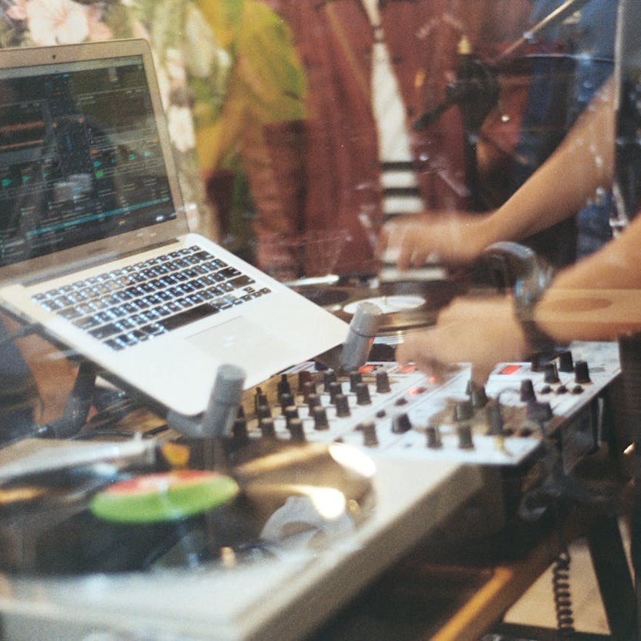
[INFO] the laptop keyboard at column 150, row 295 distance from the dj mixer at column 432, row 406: 0.3 metres
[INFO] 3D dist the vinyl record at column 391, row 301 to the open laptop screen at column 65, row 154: 0.4 metres
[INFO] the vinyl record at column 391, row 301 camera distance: 1.4 metres
